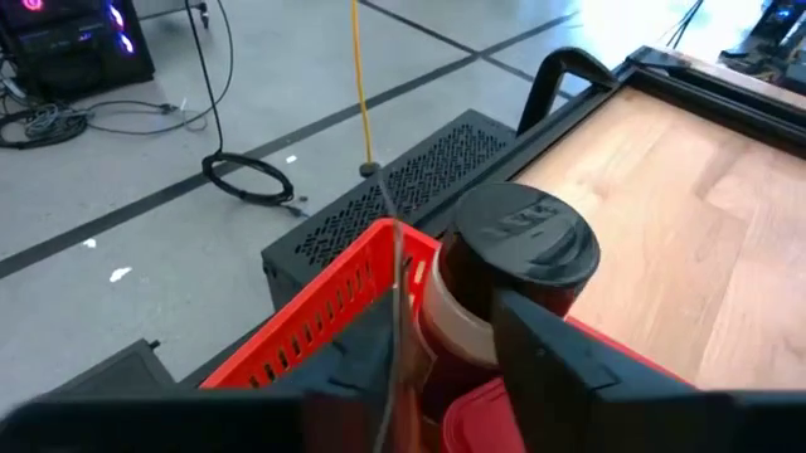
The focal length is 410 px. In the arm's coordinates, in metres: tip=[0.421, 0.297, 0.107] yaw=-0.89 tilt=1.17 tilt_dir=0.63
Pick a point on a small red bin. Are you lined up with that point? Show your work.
Small red bin: at (330, 312)
Where the gripper would land, going straight down: (444, 301)
Offset right in the image ≈ -0.036 m
Offset up in the image ≈ 0.034 m (as if seen from straight overhead; perspective puts the point's pixel below the landing spot)
Image right, in the arm's axes = (cos(yaw), sin(yaw)) = (cos(-0.89), sin(-0.89)) = (0.629, -0.777)
Image up, in the arm's axes = (-sin(yaw), cos(yaw)) = (0.777, 0.629)
Move = offset right × image right + offset up × image up = -0.036 × (0.629, -0.777) + 0.034 × (0.777, 0.629) = (0.004, 0.049) m
New position = tip + move = (0.421, 0.297) + (0.004, 0.049) = (0.425, 0.346) m
Distance to move = √(0.004² + 0.049²) = 0.049 m
Lined up (within 0.02 m)? 0.049 ≥ 0.02, so no
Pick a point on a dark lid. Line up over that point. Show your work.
Dark lid: at (523, 246)
Where the gripper would land, going straight down: (444, 301)
Offset right in the image ≈ 0.019 m
Offset up in the image ≈ 0.009 m
Image right, in the arm's axes = (cos(yaw), sin(yaw)) = (cos(-0.89), sin(-0.89)) = (0.629, -0.777)
Image up, in the arm's axes = (-sin(yaw), cos(yaw)) = (0.777, 0.629)
Move = offset right × image right + offset up × image up = 0.019 × (0.629, -0.777) + 0.009 × (0.777, 0.629) = (0.019, -0.009) m
New position = tip + move = (0.421, 0.297) + (0.019, -0.009) = (0.440, 0.288) m
Distance to move = √(0.019² + (-0.009)²) = 0.021 m
Lined up to begin with (within 0.02 m)? 0.021 ≥ 0.02, so no
